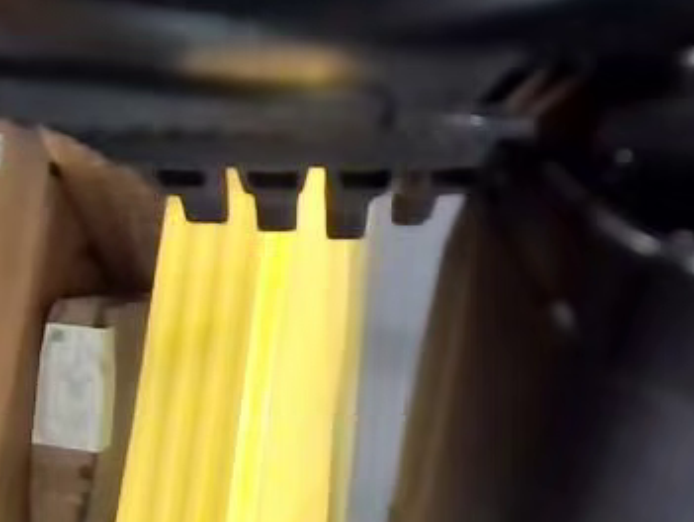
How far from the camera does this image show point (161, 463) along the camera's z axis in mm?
221

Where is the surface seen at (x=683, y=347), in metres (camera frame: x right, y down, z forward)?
(0.025, 0.006, 0.045)

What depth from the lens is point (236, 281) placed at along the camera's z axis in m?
0.23

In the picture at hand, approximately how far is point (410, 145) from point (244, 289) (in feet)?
0.56

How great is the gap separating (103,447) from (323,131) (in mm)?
452

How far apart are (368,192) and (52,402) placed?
1.377 ft

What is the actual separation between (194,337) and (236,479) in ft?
0.19

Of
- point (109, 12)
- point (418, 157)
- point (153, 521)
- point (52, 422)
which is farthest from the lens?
point (52, 422)

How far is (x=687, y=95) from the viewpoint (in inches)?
2.06

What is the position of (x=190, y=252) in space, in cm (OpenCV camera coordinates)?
(-6.2, -0.3, 22.9)

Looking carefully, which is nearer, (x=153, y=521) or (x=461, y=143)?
(x=461, y=143)

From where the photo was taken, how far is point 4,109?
0.180 ft

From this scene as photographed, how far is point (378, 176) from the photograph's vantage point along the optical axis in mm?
105

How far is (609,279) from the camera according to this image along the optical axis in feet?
0.15

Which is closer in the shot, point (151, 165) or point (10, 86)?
point (10, 86)

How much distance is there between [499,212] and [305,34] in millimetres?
24

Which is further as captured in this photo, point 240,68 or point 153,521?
point 153,521

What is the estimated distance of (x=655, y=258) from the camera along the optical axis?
0.145 feet

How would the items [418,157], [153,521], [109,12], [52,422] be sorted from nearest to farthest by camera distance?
[109,12] → [418,157] → [153,521] → [52,422]

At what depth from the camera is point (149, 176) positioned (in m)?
0.09

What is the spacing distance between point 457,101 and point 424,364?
0.100ft

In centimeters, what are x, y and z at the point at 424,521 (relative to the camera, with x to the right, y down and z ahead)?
(0.9, 2.9, 6.5)

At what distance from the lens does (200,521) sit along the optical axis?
0.713 feet
